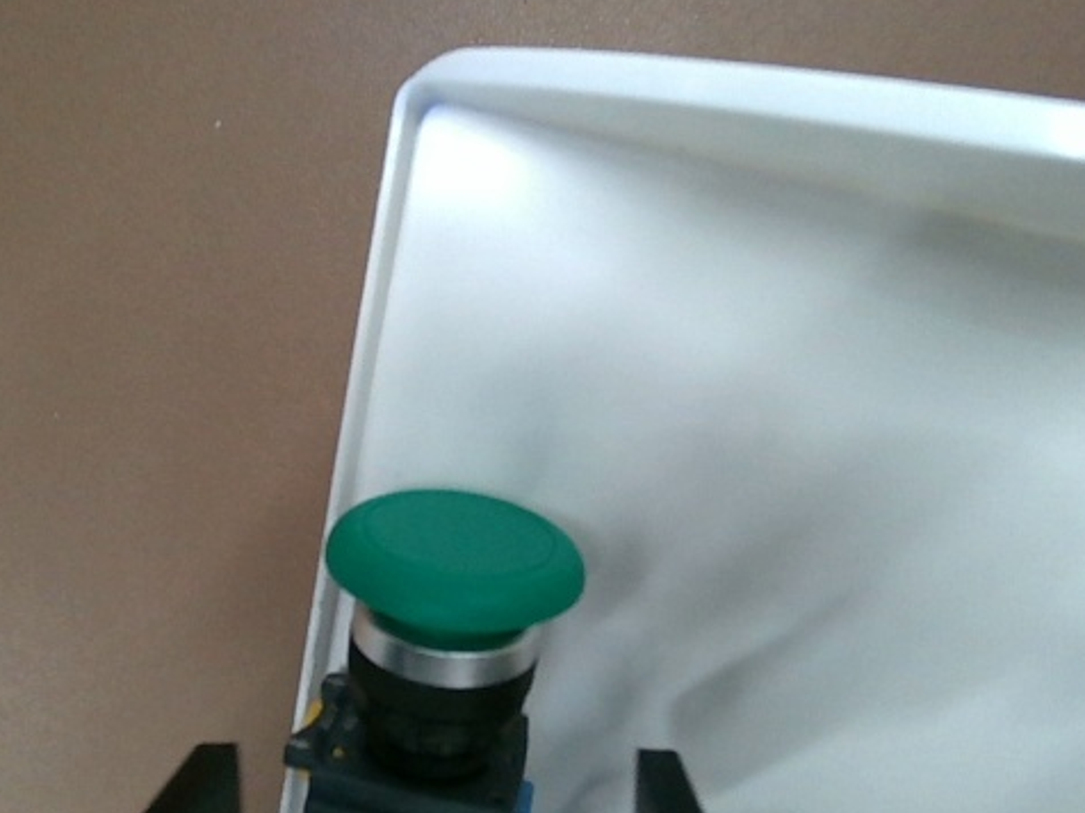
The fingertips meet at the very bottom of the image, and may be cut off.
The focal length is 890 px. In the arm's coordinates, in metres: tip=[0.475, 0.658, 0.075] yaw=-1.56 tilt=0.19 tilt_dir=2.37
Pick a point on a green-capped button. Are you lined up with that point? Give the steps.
Green-capped button: at (452, 565)
Where the gripper would land: (442, 786)
Offset right in the image ≈ 0.008 m
Offset up in the image ≈ 0.054 m
Image right, in the arm's axes = (cos(yaw), sin(yaw)) = (cos(-1.56), sin(-1.56)) = (0.011, -1.000)
Image up, in the arm's axes = (-sin(yaw), cos(yaw)) = (1.000, 0.011)
Move = offset right × image right + offset up × image up = 0.008 × (0.011, -1.000) + 0.054 × (1.000, 0.011) = (0.054, -0.007) m
Target = tip + move = (0.475, 0.658) + (0.054, -0.007) = (0.529, 0.651) m
Distance to move = √(0.054² + (-0.007)²) = 0.054 m
Lined up (within 0.02 m)? 0.054 ≥ 0.02, so no
